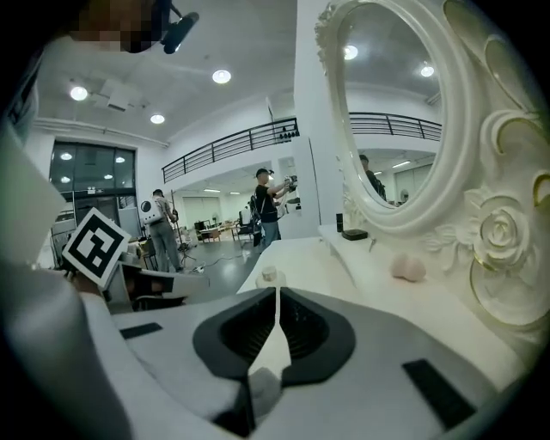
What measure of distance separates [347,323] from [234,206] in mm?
5516

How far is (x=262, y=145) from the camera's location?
3.605 metres

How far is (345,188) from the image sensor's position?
1.621 ft

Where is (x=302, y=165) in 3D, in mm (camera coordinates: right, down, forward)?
(341, -753, 1637)

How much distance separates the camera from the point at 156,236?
1704 millimetres

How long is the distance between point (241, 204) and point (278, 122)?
3.286 metres

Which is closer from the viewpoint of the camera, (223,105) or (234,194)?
(223,105)

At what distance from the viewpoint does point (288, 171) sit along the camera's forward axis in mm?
3792

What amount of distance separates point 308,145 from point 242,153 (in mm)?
2763

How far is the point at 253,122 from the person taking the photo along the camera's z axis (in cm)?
353.8

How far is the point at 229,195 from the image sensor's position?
5.190 metres

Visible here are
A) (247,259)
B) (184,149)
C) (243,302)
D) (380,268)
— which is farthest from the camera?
(184,149)

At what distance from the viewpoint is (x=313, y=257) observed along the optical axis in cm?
49.2

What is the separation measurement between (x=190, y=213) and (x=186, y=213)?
0.181 m

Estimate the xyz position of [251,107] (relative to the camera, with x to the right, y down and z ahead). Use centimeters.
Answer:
(-83.8, -380.5, 347.5)

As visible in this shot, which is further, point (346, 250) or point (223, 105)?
point (223, 105)

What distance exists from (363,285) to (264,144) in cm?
423.9

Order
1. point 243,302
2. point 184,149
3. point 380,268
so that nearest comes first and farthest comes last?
point 243,302 → point 380,268 → point 184,149

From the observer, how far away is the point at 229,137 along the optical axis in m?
3.682

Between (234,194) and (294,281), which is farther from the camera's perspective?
(234,194)

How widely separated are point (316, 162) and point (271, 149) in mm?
2539

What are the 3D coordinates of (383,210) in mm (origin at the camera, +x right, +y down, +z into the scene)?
(264, -27, 267)

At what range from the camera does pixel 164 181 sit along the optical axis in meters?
4.396
